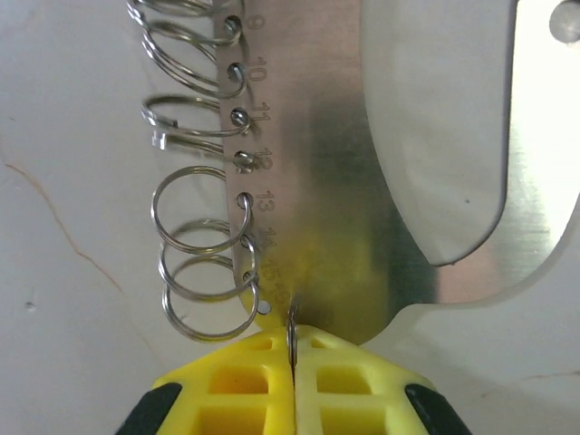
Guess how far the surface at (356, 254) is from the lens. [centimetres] 8.8 cm
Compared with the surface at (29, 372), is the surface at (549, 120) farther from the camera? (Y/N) N
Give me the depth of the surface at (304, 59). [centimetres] 8.2 cm
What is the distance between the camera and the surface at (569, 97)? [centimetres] 7.4 cm
